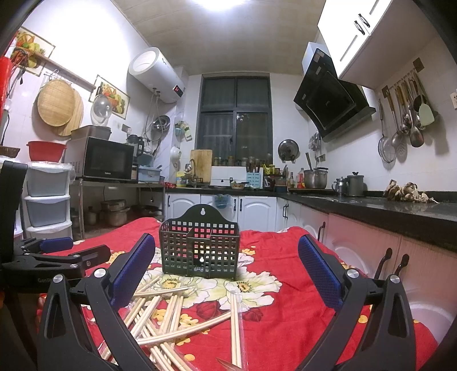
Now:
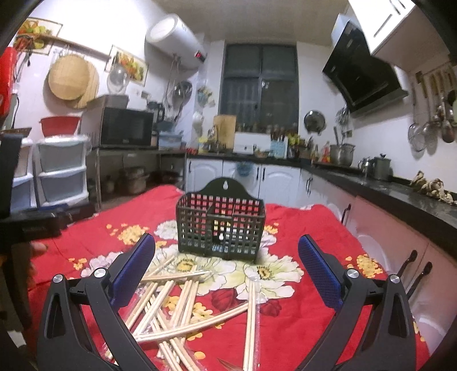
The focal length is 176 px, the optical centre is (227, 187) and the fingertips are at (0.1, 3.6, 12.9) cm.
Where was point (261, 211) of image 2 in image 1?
[236, 232]
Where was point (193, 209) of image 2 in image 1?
[175, 233]
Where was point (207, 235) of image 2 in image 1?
[188, 257]
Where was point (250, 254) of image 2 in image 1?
[230, 271]
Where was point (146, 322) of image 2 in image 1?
[137, 330]
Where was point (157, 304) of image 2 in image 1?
[146, 315]
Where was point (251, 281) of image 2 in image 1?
[232, 294]
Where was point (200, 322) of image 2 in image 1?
[188, 328]
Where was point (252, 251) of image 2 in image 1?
[231, 269]
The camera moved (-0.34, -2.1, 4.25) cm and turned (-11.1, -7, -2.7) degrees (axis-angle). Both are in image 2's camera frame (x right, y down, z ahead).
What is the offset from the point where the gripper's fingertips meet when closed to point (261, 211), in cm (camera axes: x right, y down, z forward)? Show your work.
In image 1: (236, 232)
Lens distortion: too large to triangulate
Depth ~ 35.8 cm
Right of the camera = (x - centre x) * depth / focal length = (261 - 227) * 35.8 / 176 = 6.9 cm
Down from the camera = (y - centre y) * depth / focal length = (211 - 187) * 35.8 / 176 = 4.9 cm
From the fingertips = (right, down, depth) - fingertips = (6.9, 4.9, 35.8) - (0.1, 3.6, 12.9) = (6.8, 1.3, 22.9) cm
Between the fingers? no
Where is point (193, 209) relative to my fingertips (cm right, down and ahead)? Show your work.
In image 1: (175, 233)
Lens distortion: too large to triangulate
Depth ~ 33.6 cm
Right of the camera ~ -6.5 cm
Down from the camera ~ 4.4 cm
From the fingertips = (right, down, depth) - fingertips = (-6.5, 4.4, 33.6) - (0.1, 3.6, 12.9) = (-6.6, 0.8, 20.7) cm
Between the fingers? no
